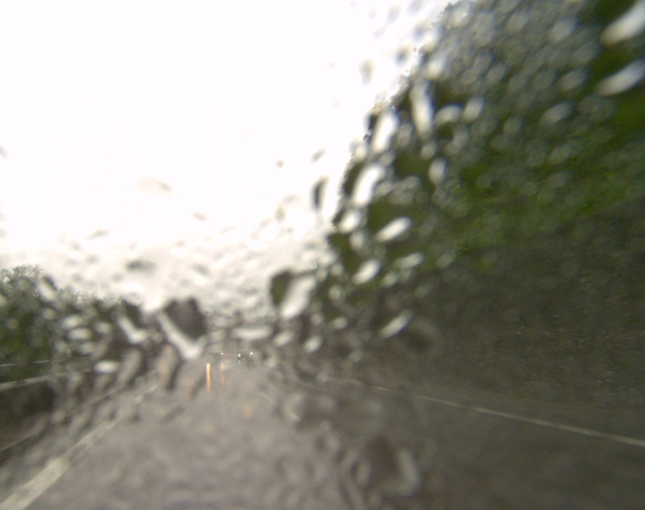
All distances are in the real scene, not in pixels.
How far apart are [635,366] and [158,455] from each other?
27.9ft

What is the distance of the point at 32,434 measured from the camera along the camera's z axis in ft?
22.0

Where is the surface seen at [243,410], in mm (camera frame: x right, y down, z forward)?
(-1996, 3937, 11296)

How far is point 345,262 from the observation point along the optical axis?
44.8 m

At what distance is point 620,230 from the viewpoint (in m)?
11.5

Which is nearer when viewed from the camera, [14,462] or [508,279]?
[14,462]

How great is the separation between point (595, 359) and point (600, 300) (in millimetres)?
1218

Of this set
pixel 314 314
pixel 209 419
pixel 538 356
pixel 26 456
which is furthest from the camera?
pixel 314 314

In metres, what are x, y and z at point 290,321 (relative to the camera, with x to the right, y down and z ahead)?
(-3.62, 7.00, 49.46)

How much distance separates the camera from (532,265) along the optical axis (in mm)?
13575

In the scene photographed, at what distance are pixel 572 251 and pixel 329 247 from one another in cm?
6419

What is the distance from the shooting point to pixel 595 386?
10168 mm

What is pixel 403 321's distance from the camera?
1983 cm

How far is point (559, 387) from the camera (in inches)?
432

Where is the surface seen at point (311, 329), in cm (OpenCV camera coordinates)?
(-104, 572, 3627)

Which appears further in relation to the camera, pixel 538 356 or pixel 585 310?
pixel 538 356

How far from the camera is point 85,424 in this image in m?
8.55

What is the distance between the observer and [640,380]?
9439mm

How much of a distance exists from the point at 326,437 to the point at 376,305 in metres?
15.8

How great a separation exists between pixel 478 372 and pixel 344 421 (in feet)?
18.4

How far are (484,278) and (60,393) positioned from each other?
12389mm

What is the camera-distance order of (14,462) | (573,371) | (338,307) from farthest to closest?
(338,307)
(573,371)
(14,462)

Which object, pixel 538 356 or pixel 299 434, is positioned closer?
pixel 299 434
